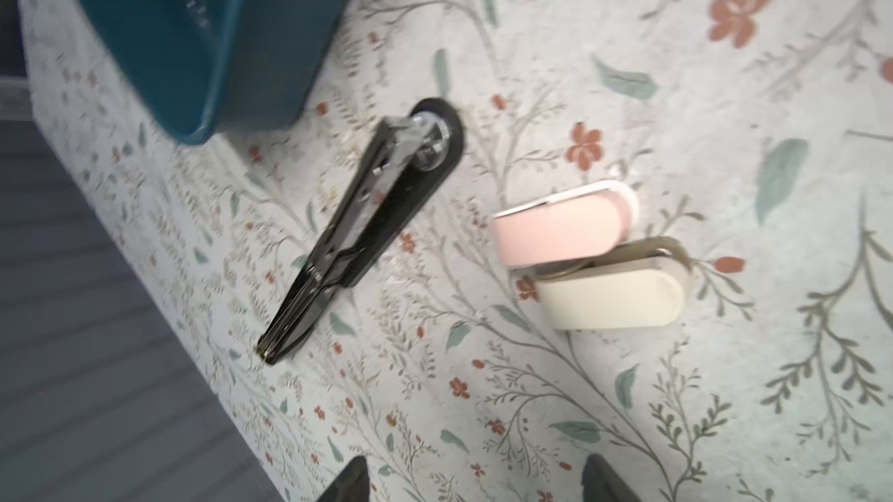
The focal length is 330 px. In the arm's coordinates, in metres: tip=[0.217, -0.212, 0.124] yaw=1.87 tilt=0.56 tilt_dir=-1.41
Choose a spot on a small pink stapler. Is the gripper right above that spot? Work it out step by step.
Small pink stapler: at (571, 225)
Going straight down, the gripper lands at: (578, 314)
Gap right in the image ≈ 0.001 m
Gap up in the image ≈ 0.053 m
Image right, in the arm's axes = (cos(yaw), sin(yaw)) = (cos(1.87), sin(1.87)) = (-0.295, 0.956)
Image up, in the arm's axes = (-sin(yaw), cos(yaw)) = (-0.956, -0.295)
Move = gap right × image right + gap up × image up = 0.001 × (-0.295, 0.956) + 0.053 × (-0.956, -0.295) = (-0.051, -0.015) m
Target = tip + move = (0.217, -0.212) + (-0.051, -0.015) = (0.166, -0.227) m
Length of the move = √((-0.051)² + (-0.015)²) = 0.053 m
Lined up (within 0.02 m)? 0.053 ≥ 0.02, so no
